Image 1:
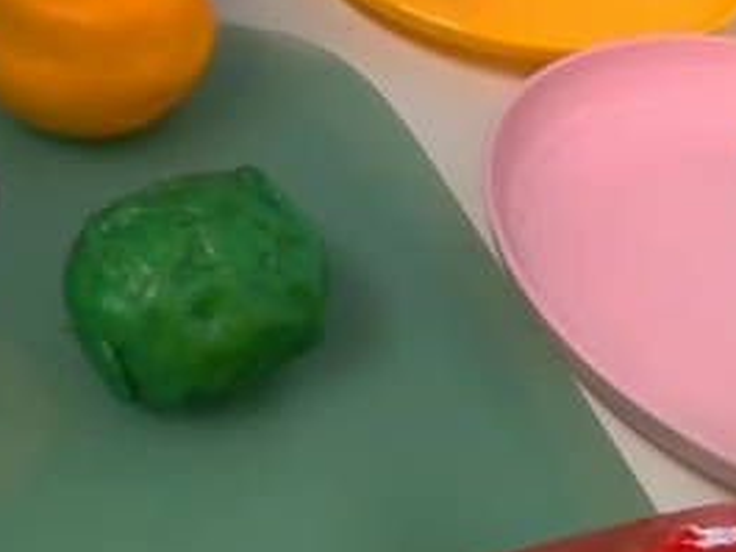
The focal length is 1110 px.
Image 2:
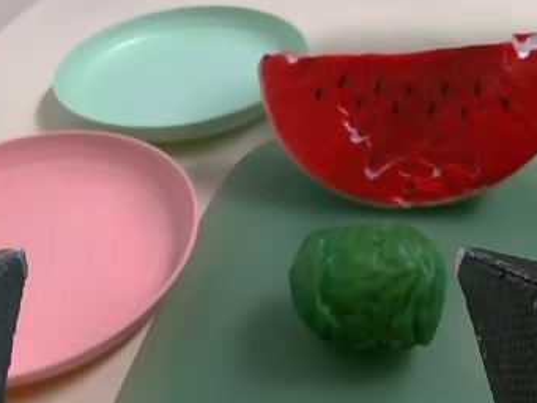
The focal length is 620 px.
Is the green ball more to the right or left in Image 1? left
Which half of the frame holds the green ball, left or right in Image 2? right
